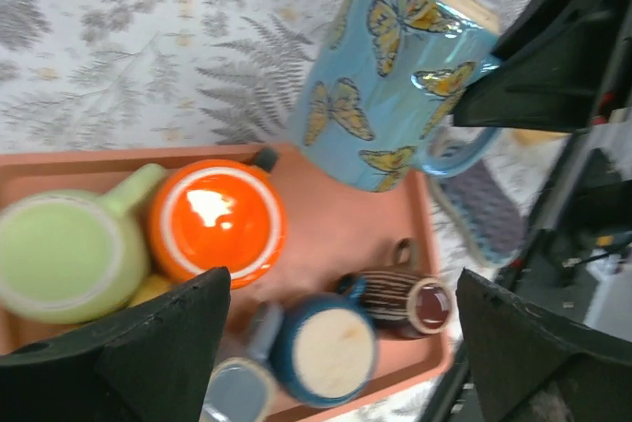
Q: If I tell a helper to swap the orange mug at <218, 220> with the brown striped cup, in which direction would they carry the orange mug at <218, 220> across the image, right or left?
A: right
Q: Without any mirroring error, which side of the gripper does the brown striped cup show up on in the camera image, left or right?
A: right
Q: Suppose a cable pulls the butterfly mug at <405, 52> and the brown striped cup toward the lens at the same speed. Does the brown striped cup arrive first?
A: no
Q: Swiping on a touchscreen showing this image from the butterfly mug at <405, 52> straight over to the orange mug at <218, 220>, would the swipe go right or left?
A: left
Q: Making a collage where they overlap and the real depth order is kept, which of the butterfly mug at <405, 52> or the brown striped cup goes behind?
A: the brown striped cup
